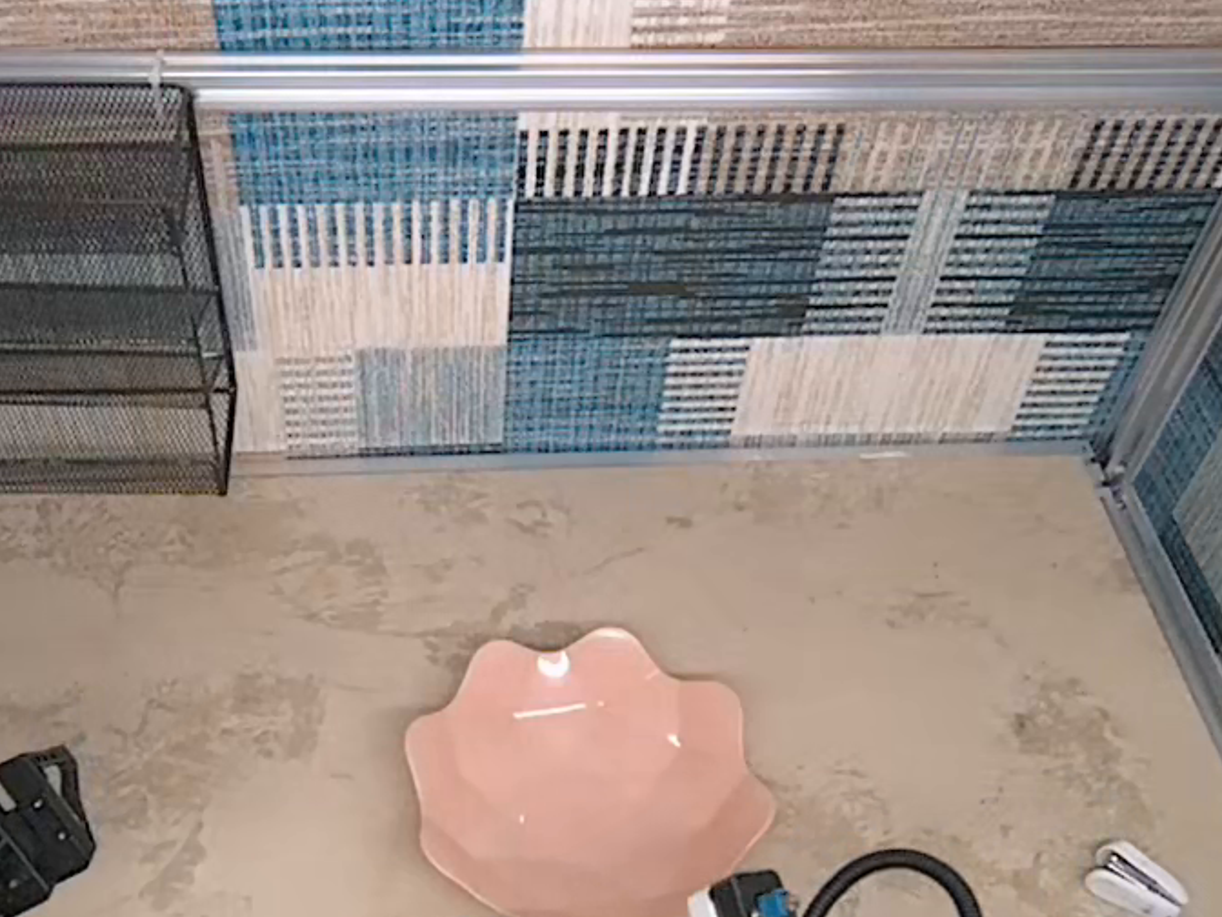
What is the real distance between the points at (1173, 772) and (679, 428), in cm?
48.9
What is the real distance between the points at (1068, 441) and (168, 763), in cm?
86.9
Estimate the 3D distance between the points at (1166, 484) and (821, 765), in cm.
46.4
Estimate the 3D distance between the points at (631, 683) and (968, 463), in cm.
46.0
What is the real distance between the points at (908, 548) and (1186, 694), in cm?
23.8
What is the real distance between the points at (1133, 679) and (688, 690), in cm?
36.9
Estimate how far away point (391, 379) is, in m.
1.201
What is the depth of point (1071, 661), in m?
1.102
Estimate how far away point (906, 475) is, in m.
1.233
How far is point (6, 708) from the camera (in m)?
1.076
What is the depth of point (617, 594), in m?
1.159
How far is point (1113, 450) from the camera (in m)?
1.252
